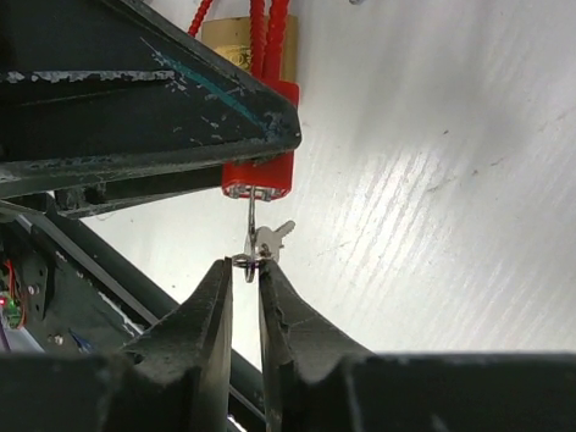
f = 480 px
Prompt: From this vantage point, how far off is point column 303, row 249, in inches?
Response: The camera is 10.2 in from point column 303, row 249.

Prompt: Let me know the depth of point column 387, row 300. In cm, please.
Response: About 23.4 cm.

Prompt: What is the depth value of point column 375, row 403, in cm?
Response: It's 3.4 cm away.

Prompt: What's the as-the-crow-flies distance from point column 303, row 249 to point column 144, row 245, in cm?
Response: 13.9 cm or so.

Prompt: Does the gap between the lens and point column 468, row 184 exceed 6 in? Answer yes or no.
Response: Yes

